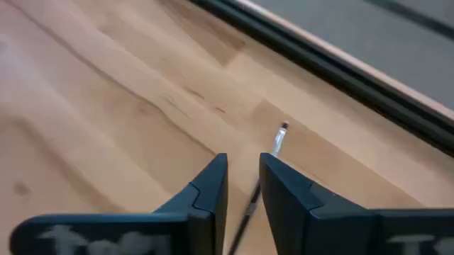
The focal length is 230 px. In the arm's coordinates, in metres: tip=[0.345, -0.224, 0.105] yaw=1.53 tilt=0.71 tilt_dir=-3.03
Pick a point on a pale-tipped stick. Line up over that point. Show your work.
Pale-tipped stick: pixel (276, 142)
Where the gripper would land: (252, 185)
Gap right in the picture ≈ 0.024 m
Gap up in the picture ≈ 0.040 m
Picture right, in the arm's axes = (cos(yaw), sin(yaw)) = (cos(1.53), sin(1.53)) = (0.041, 0.999)
Picture up, in the arm's axes = (-sin(yaw), cos(yaw)) = (-0.999, 0.041)
Move = gap right × picture right + gap up × picture up = 0.024 × (0.041, 0.999) + 0.040 × (-0.999, 0.041) = (-0.039, 0.026) m
New position = tip + move = (0.345, -0.224) + (-0.039, 0.026) = (0.306, -0.198) m
Distance to move = √((-0.039)² + 0.026²) = 0.047 m
Lined up already (within 0.02 m)? 0.047 ≥ 0.02, so no
